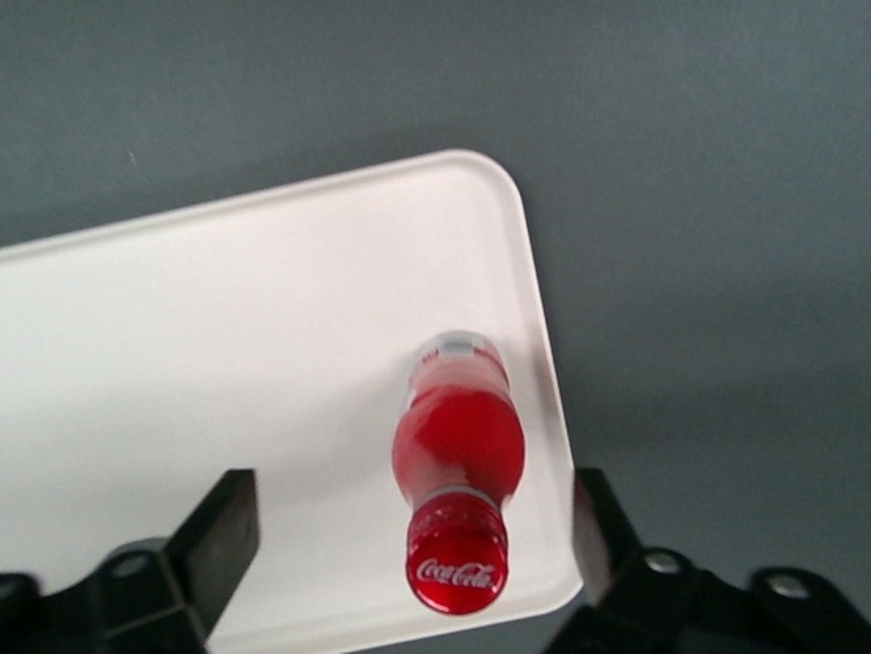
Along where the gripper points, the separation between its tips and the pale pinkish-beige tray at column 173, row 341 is 15.5 centimeters.
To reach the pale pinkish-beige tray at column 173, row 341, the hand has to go left.
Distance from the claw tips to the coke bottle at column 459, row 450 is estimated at 3.8 centimeters.
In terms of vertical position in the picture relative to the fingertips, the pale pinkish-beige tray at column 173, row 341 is further up.
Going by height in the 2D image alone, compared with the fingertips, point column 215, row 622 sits lower.
